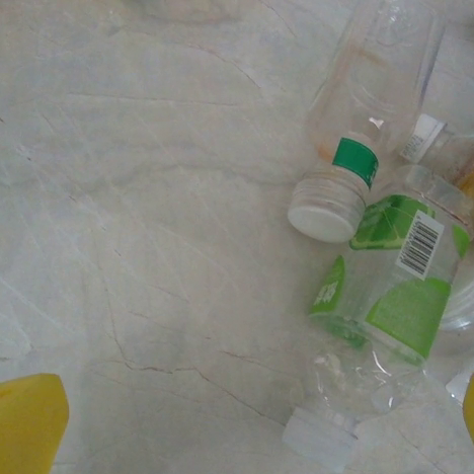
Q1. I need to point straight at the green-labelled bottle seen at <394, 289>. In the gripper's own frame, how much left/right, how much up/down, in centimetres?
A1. Right: 6.3 cm, down: 3.0 cm.

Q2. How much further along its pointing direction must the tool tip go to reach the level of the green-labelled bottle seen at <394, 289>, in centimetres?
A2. About 9.3 cm.

